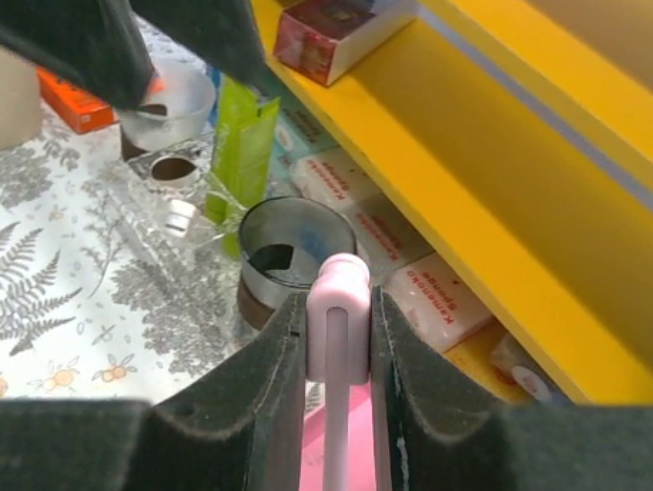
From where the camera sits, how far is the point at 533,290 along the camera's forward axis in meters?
0.361

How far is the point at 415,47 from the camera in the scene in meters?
0.536

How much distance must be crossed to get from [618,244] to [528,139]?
0.121 meters

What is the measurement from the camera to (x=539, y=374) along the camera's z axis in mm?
413

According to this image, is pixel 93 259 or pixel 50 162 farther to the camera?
pixel 50 162

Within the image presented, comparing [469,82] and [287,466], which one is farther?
[469,82]

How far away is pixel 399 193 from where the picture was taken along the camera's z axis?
15.54 inches

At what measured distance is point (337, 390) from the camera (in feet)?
0.438

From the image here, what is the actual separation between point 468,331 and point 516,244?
0.279ft

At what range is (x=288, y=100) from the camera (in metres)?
0.562

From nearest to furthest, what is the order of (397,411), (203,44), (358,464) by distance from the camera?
1. (397,411)
2. (203,44)
3. (358,464)

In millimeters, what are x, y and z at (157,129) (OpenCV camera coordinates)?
(-132, -91, 441)

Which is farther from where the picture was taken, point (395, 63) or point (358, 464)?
point (395, 63)

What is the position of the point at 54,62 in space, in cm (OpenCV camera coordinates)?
(-6.3, -4.2, 12.9)

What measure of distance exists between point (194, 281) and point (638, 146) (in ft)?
1.146

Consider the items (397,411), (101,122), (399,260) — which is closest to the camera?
(397,411)

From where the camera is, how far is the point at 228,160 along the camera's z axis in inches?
17.41

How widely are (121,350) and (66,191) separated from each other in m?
0.174

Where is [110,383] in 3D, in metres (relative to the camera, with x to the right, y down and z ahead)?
(-0.154, 0.098, 0.406)

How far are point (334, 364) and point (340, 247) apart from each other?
27.3 centimetres

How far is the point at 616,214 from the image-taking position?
1.418 ft

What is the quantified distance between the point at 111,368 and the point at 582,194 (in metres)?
0.384

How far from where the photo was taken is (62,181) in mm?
516
